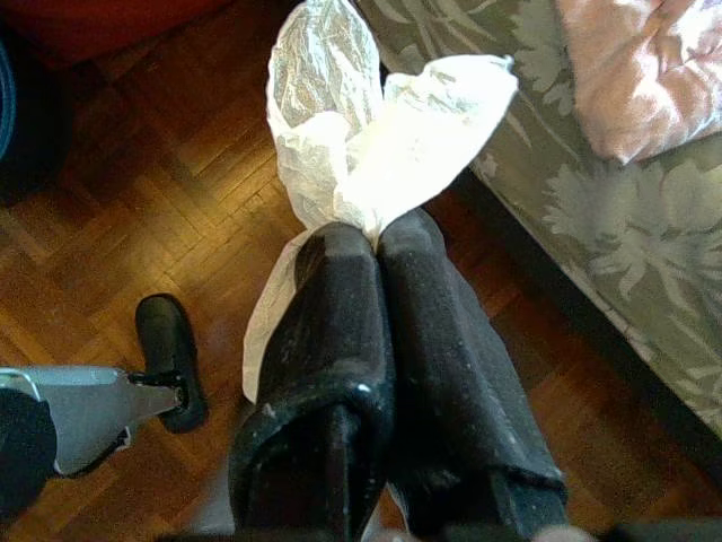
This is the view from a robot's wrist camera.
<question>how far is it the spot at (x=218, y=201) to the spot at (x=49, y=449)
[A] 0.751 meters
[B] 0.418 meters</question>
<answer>[B] 0.418 meters</answer>
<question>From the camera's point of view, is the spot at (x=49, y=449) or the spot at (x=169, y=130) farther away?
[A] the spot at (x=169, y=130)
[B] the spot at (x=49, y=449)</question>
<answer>[A] the spot at (x=169, y=130)</answer>
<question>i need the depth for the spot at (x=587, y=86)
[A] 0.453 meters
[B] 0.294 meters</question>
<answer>[B] 0.294 meters</answer>
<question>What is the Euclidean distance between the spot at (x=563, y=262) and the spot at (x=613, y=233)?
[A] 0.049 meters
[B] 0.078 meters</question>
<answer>[B] 0.078 meters</answer>
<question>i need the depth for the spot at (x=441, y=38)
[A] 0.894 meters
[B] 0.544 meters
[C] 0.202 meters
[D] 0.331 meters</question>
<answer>[D] 0.331 meters</answer>
